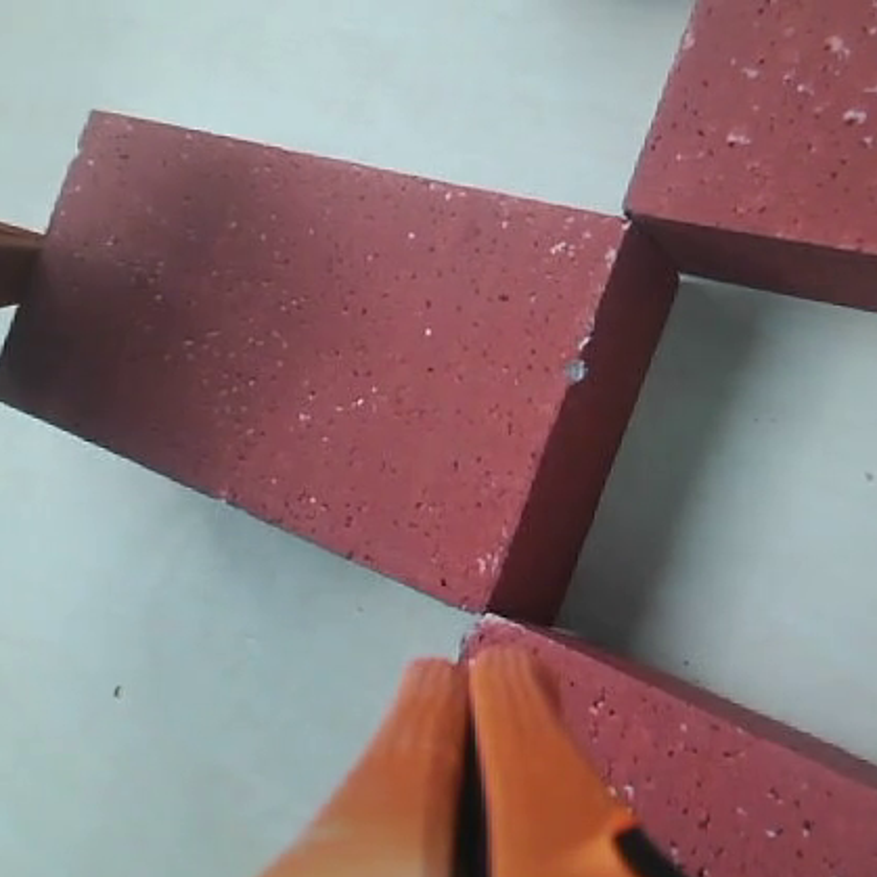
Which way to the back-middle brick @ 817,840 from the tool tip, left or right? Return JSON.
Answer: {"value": "right"}
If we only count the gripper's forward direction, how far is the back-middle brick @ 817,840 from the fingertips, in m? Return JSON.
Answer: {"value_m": 0.086}
